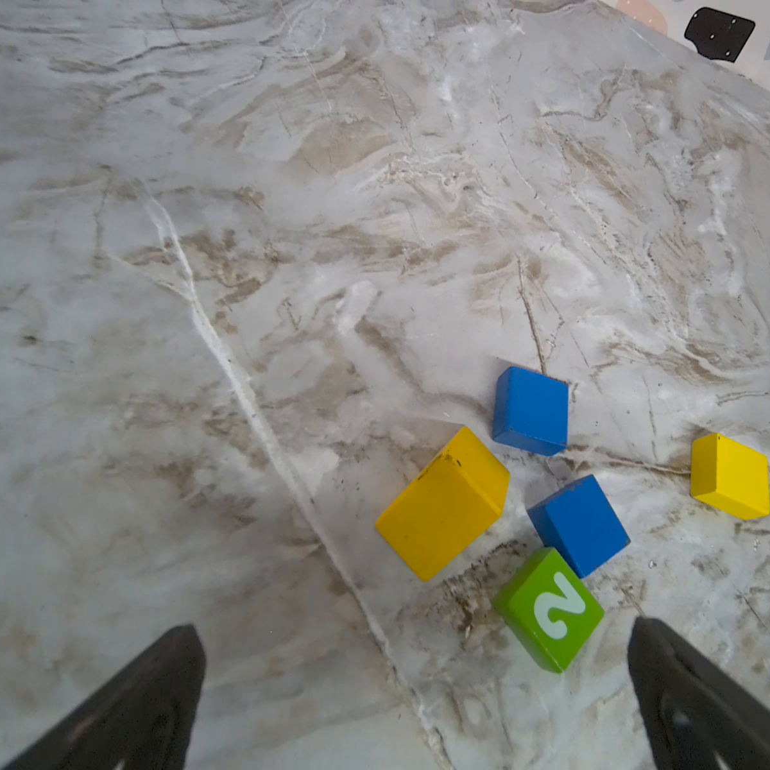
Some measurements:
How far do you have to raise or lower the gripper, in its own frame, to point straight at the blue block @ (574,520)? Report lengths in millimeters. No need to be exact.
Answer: down: 32 mm
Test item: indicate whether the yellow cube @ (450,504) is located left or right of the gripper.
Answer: right
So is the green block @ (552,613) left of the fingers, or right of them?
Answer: right
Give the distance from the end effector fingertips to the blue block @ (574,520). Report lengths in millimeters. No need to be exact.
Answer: about 107 mm
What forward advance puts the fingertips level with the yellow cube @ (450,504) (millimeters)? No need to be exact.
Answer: about 66 mm
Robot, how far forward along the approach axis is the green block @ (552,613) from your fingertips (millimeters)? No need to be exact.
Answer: about 51 mm
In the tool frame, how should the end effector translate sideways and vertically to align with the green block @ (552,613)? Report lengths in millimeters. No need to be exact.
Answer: right: 51 mm, down: 50 mm
